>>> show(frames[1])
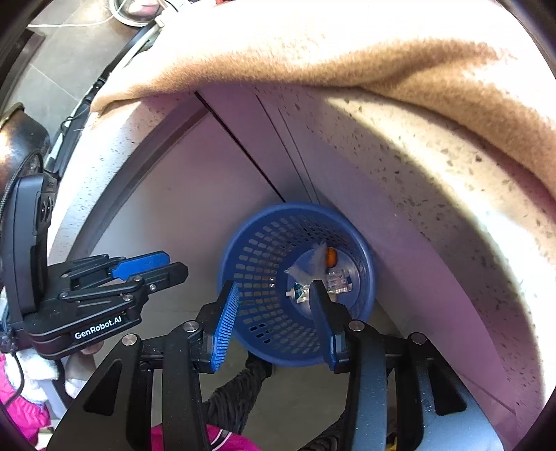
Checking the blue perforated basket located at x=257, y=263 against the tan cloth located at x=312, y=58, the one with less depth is the tan cloth.
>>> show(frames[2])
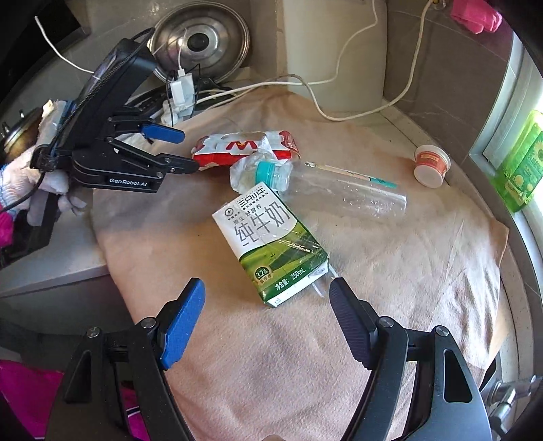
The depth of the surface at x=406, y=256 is 21.2 cm.
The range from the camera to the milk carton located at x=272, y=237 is 18.0 cm.
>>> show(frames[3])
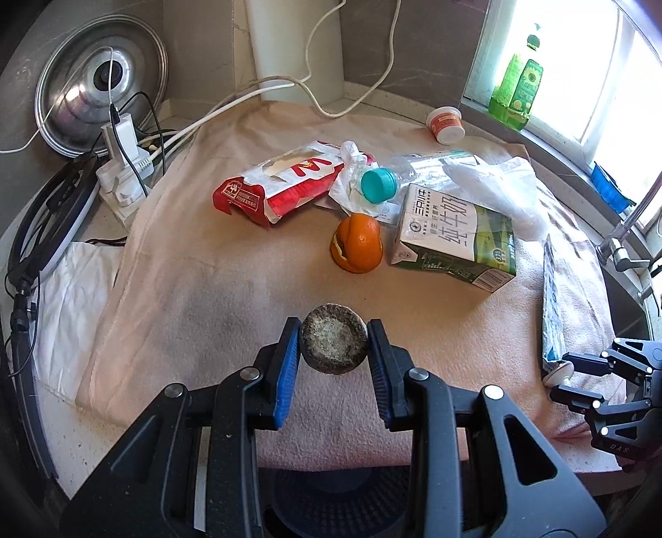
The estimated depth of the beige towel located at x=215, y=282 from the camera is 19.3 cm.
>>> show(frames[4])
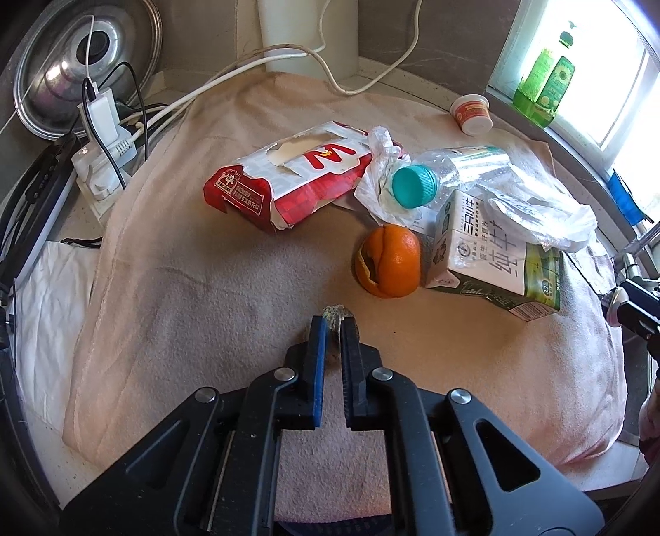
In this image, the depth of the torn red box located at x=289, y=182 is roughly 15.9 cm.
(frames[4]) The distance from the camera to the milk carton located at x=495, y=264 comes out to 13.7 cm.
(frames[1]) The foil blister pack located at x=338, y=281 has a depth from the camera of 49.7 cm.
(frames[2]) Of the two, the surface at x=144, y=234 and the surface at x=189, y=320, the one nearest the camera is the surface at x=189, y=320.
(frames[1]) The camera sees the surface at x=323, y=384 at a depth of 69.2 cm.
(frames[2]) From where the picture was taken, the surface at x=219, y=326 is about 17.7 cm away.
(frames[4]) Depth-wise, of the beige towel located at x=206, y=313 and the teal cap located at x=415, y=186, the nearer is the beige towel.
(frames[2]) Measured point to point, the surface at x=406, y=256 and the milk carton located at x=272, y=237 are 17.1 cm apart.
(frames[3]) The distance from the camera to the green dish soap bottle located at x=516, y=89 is 33.0 cm.
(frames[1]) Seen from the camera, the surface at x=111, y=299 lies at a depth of 9.8 cm.
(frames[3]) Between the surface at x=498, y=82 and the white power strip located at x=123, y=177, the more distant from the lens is the surface at x=498, y=82.
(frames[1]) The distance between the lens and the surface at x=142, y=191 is 22.1 cm.
